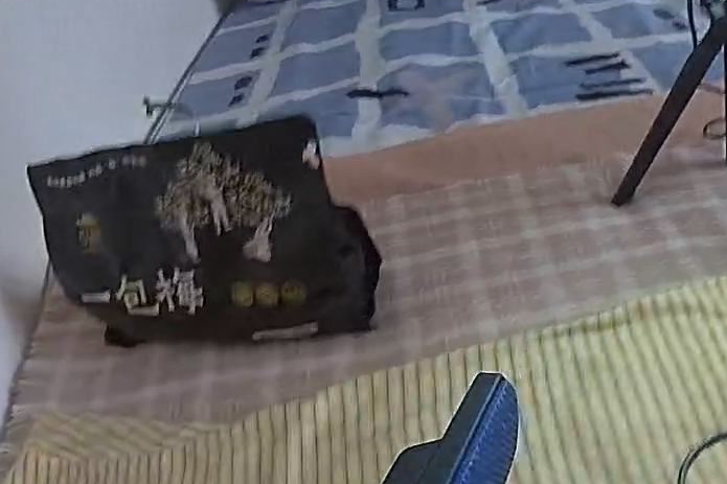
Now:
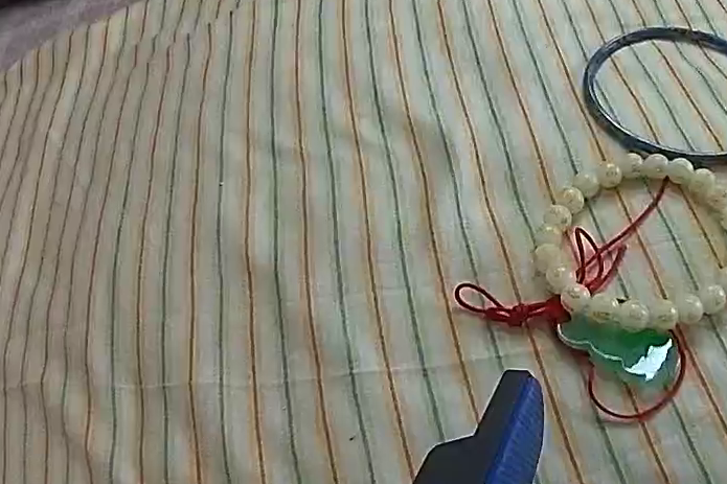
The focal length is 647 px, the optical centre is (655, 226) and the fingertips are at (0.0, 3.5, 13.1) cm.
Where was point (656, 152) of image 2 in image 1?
out of view
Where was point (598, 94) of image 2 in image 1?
out of view
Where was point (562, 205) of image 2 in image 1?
out of view
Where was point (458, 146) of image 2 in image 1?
out of view
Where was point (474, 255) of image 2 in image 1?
out of view
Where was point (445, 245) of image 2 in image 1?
out of view
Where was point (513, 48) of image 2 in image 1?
[628, 457]
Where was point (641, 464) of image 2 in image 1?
out of view
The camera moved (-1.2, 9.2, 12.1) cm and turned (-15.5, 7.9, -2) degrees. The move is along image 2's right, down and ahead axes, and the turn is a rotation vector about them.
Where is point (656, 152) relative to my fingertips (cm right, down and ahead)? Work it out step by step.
Same point in image 1: out of view, so can't triangulate
Depth by eye ≈ 19.9 cm
Right of the camera = (x − centre x) × depth / focal length = (656 − 655) × 19.9 / 647 = 0.0 cm
Down from the camera = (y − centre y) × depth / focal length = (152 − 226) × 19.9 / 647 = -2.3 cm
Offset = (right, down, depth) − fingertips = (0.0, -2.3, 19.9) − (0.0, 3.5, 13.1) = (0.0, -5.8, 6.8) cm
Between the fingers? no
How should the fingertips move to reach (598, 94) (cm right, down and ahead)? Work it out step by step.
Same point in image 1: out of view, so can't triangulate
Depth by eye ≈ 21.1 cm
Right of the camera = (x − centre x) × depth / focal length = (598 − 655) × 21.1 / 647 = -1.9 cm
Down from the camera = (y − centre y) × depth / focal length = (94 − 226) × 21.1 / 647 = -4.3 cm
Offset = (right, down, depth) − fingertips = (-1.9, -4.3, 21.1) − (0.0, 3.5, 13.1) = (-1.9, -7.8, 8.0) cm
Between the fingers? no
